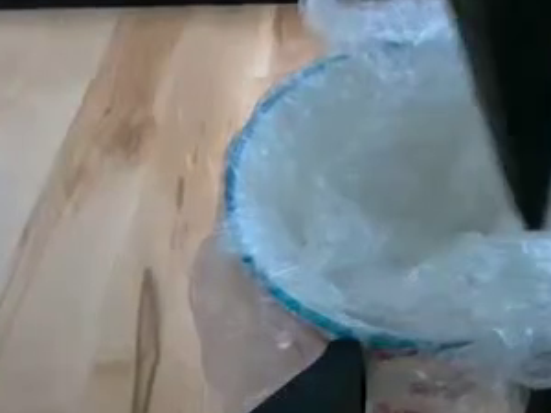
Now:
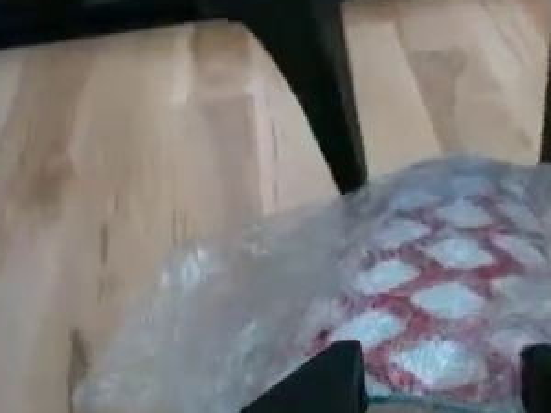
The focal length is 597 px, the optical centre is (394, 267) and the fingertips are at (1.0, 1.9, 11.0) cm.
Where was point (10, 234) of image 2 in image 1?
[93, 174]
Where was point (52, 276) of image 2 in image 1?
[129, 216]
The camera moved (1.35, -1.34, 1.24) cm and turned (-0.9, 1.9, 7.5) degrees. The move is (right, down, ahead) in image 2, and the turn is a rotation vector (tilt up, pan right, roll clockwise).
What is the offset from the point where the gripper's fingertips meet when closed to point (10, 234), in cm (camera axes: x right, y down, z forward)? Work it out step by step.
Match in image 1: (93, 174)
Lens distortion: small
Corrected for the turn = (93, 174) rotated by (0.9, -1.9, -7.5) degrees = (57, 205)
Shift in x = 57 - 10 = 47 px
Pixels from centre = 57 - 394 = -337 px
Depth = (focal length * move right - pixels from centre * move ahead) / shift = (597 * 1.35 - (-337) * 1.24) / 47 = (805.95 - (-417.88)) / 47 = 1223.83 / 47 = 26.0 cm
Right of the camera ~ -16.9 cm
Down from the camera ~ -1.5 cm
From the fingertips = (right, down, depth) - fingertips = (-16.9, -1.5, 26.0) - (1.0, 1.9, 11.0) = (-17.9, -3.4, 15.0) cm
Would the fingertips close on that exact spot? no
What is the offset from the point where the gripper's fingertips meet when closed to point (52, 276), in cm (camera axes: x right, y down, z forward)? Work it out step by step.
Match in image 1: (129, 216)
Lens distortion: small
Corrected for the turn = (129, 216) rotated by (0.9, -1.9, -7.5) degrees = (100, 243)
Shift in x = 100 - 52 = 48 px
Pixels from centre = 100 - 394 = -294 px
Depth = (focal length * move right - pixels from centre * move ahead) / shift = (597 * 1.35 - (-294) * 1.24) / 48 = (805.95 - (-364.56)) / 48 = 1170.51 / 48 = 24.4 cm
Right of the camera = (x - centre x) * depth / focal length = (52 - 394) * 24.4 / 597 = -14.0 cm
Down from the camera = (y - centre y) * depth / focal length = (276 - 267) * 24.4 / 597 = 0.4 cm
From the fingertips = (right, down, depth) - fingertips = (-14.0, 0.4, 24.4) - (1.0, 1.9, 11.0) = (-15.0, -1.5, 13.4) cm
Would the fingertips close on that exact spot? no
